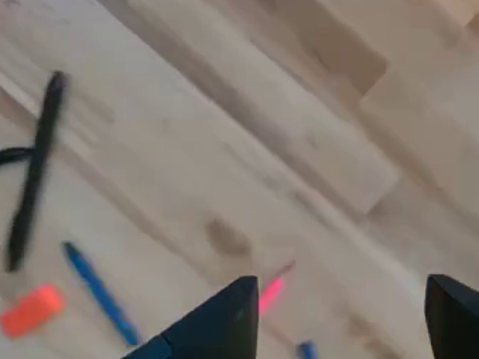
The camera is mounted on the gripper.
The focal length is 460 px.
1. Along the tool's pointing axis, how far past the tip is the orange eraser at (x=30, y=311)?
18.4 cm
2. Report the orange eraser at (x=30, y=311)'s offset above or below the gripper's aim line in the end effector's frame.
Down by 12.3 cm
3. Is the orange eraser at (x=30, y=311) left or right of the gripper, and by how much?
Left by 20.8 cm
